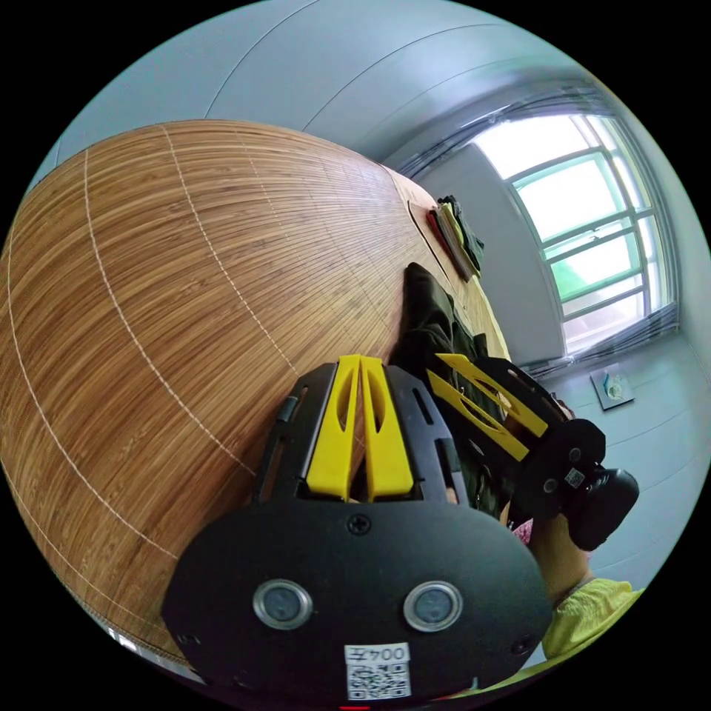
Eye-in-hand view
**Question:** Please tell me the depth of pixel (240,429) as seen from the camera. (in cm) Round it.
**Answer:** 9 cm

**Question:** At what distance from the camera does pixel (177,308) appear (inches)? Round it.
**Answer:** 3 in

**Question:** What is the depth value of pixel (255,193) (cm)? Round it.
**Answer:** 11 cm

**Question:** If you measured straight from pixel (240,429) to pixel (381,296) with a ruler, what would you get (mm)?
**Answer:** 185 mm

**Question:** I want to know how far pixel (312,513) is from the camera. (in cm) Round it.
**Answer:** 5 cm

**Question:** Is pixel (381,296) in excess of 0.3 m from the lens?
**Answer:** no

